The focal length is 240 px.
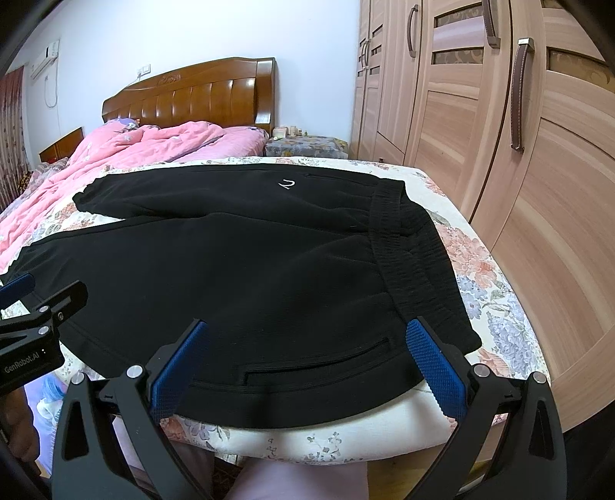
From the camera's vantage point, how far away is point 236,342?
0.172 metres

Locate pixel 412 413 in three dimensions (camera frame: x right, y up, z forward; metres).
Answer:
(0.079, -0.123, 0.139)

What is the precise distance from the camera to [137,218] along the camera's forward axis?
1.031 feet

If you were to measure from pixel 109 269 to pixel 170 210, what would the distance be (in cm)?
12.9

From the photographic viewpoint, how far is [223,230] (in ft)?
0.875

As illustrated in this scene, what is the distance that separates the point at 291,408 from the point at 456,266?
25.9 cm

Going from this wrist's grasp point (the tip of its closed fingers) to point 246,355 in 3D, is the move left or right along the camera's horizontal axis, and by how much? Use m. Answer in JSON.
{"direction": "left", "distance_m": 0.049}

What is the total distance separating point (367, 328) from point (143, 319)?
0.206 meters

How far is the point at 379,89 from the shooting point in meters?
0.872

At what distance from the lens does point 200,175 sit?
44.0 centimetres

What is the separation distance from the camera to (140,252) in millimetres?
252

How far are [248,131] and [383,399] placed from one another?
1582 mm

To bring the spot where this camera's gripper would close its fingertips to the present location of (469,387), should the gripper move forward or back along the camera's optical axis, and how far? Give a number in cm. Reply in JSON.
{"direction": "back", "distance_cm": 7.2}

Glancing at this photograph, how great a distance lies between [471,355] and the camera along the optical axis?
171 millimetres

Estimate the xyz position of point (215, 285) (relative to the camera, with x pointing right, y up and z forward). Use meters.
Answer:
(-0.092, -0.031, 0.218)

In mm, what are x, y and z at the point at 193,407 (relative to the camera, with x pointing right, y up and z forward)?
(-84, -113, 130)

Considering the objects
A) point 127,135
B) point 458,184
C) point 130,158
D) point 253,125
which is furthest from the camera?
point 253,125

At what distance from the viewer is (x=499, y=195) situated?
0.267 m

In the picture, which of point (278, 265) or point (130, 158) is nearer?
point (278, 265)

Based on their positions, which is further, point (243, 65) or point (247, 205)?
point (243, 65)

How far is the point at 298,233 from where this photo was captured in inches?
10.86

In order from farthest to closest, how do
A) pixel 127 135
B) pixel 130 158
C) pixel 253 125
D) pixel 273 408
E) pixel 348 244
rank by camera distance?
pixel 253 125 → pixel 127 135 → pixel 130 158 → pixel 348 244 → pixel 273 408

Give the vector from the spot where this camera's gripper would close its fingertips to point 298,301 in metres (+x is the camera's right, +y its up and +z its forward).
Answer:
(-0.011, -0.005, 0.072)

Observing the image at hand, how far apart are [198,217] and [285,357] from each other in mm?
234

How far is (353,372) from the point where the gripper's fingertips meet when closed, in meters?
0.062

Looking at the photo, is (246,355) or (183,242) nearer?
(246,355)

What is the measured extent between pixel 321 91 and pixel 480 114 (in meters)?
1.559
